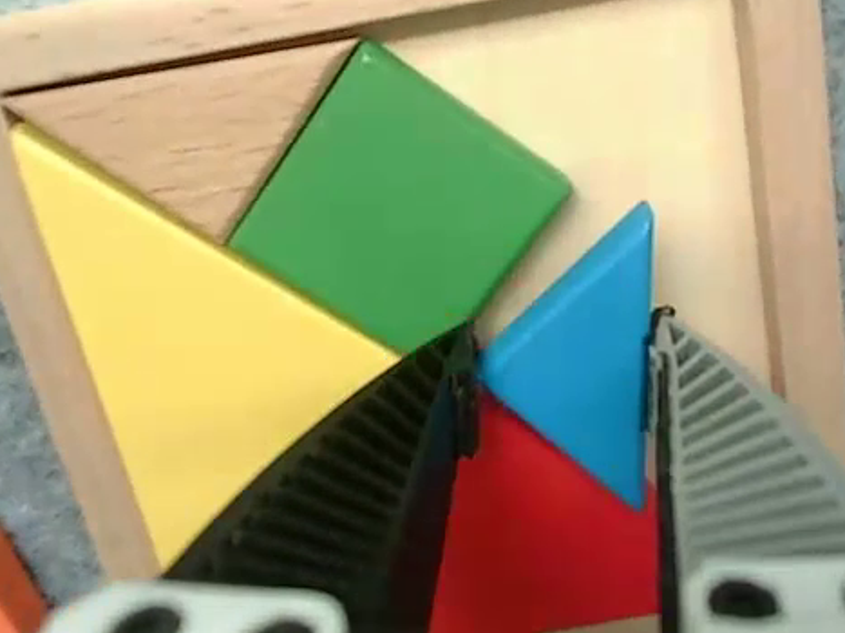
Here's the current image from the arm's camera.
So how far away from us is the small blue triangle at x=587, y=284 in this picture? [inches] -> That's 4.5 inches.
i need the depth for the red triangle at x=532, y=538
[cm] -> Somewhere near 13.1 centimeters.
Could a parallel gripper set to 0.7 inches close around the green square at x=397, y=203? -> nope
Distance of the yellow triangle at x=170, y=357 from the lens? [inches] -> Somewhere near 4.7 inches.
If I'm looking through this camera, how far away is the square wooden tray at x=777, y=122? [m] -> It's about 0.115 meters away.
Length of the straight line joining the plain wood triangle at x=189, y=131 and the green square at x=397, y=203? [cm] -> 3.0 centimeters or so.
